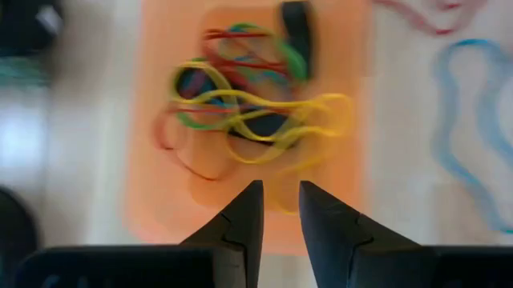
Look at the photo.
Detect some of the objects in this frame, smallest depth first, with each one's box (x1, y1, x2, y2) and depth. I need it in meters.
- green rubber band: [176, 112, 226, 130], 0.177 m
- black plastic part: [281, 1, 314, 78], 0.179 m
- blue rubber band: [432, 39, 513, 234], 0.187 m
- green rubber band: [231, 22, 307, 82], 0.188 m
- red rubber band: [202, 30, 290, 78], 0.197 m
- yellow rubber band: [171, 62, 353, 178], 0.198 m
- orange plastic tray: [126, 0, 370, 254], 0.204 m
- red rubber band: [152, 105, 236, 182], 0.210 m

